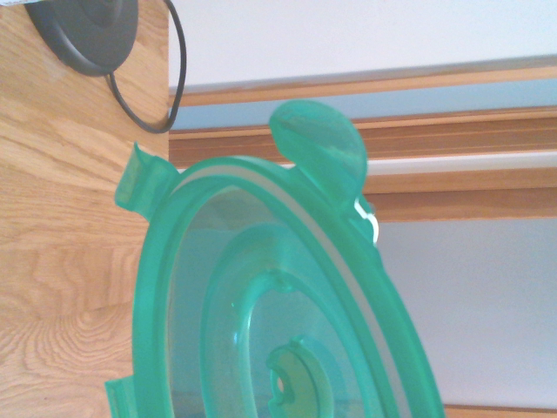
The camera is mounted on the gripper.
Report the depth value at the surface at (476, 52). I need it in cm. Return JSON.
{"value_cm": 92.1}
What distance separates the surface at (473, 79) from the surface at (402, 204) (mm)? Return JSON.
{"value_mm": 1455}
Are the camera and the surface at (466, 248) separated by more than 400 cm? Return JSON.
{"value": false}
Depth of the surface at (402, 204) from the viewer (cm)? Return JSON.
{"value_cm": 241.4}
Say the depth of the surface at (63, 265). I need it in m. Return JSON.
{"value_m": 0.440}
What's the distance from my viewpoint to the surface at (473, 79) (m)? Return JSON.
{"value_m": 0.991}
